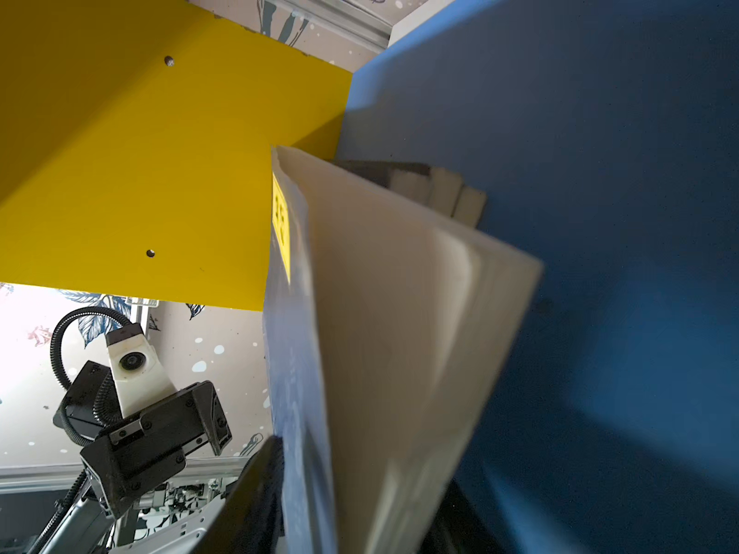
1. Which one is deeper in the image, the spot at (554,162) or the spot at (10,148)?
the spot at (10,148)
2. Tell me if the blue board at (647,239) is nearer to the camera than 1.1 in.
no
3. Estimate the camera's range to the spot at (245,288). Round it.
10 in
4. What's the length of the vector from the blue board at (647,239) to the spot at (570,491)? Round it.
2 in
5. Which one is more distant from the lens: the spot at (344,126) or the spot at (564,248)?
the spot at (344,126)
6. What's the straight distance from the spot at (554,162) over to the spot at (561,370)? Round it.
2 in
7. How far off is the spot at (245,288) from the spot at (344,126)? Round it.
6 in
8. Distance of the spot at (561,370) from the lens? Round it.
3 in
